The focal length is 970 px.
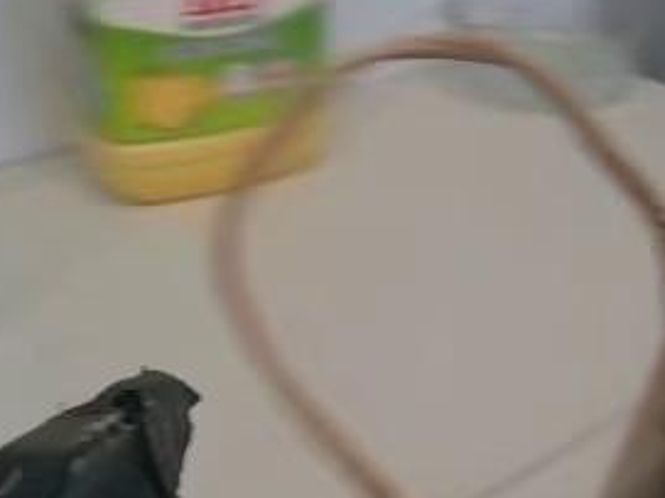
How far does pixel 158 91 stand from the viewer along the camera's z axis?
0.54m

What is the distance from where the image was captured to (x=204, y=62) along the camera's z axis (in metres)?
0.55

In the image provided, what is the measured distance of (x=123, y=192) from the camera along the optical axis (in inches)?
22.50

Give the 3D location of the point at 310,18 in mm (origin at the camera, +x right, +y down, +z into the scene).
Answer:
(-11, -131, 573)

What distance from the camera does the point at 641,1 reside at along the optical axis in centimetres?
86.8

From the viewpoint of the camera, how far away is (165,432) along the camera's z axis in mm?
97

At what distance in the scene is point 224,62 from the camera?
55.2 cm

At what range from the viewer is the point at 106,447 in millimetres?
82

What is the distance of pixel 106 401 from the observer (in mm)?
92

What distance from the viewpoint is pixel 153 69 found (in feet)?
1.76
